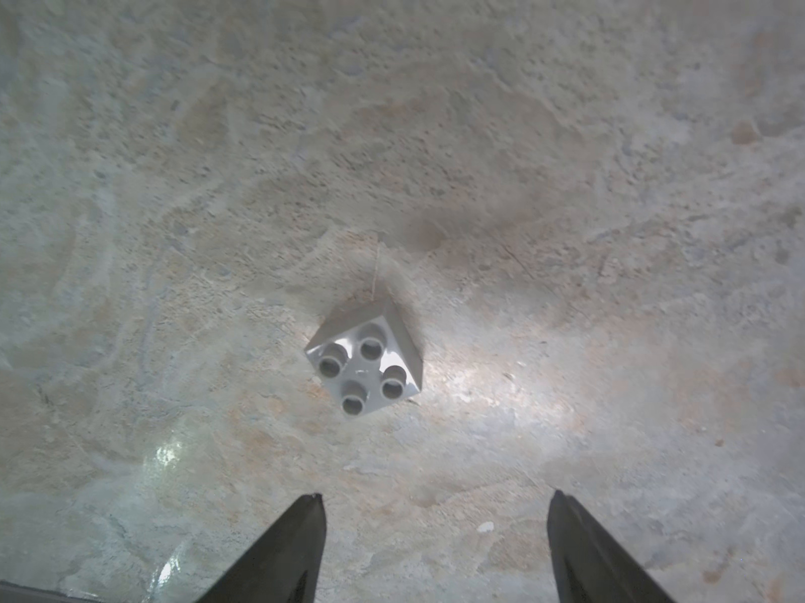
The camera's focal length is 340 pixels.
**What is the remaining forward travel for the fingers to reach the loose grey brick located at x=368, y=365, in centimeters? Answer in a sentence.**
The along-axis distance from the fingertips to the loose grey brick located at x=368, y=365 works out to 3.4 centimeters.

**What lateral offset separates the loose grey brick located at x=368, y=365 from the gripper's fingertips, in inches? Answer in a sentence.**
The arm's lateral step to align the jaws with the loose grey brick located at x=368, y=365 is 0.9 inches left.

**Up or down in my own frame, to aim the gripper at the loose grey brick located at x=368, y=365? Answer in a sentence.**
In the gripper's frame, pointing straight at the loose grey brick located at x=368, y=365 requires the gripper to move up.

